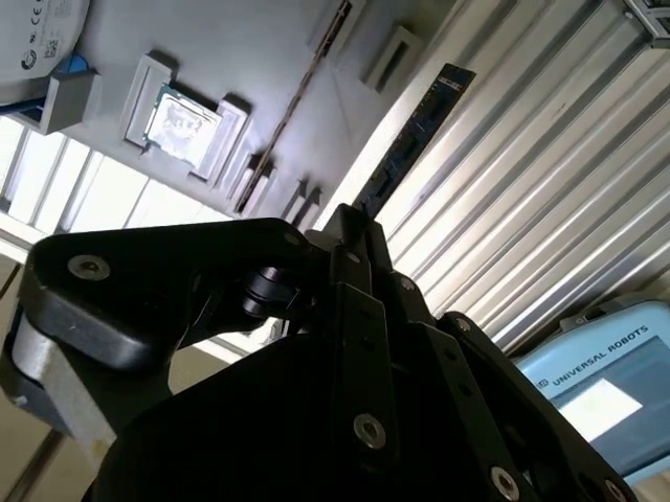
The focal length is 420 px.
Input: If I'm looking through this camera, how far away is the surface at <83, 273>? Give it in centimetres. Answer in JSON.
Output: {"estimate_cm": 7.2}
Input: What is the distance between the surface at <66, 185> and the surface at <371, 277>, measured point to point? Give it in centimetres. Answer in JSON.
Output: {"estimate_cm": 25.9}
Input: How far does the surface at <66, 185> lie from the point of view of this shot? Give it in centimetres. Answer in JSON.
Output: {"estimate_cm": 28.0}
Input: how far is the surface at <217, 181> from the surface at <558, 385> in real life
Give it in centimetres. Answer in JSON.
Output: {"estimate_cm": 30.7}
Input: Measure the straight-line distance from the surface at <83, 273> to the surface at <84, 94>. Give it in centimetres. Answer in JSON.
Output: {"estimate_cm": 22.1}
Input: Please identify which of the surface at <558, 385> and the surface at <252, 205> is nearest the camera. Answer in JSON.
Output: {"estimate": "surface at <252, 205>"}
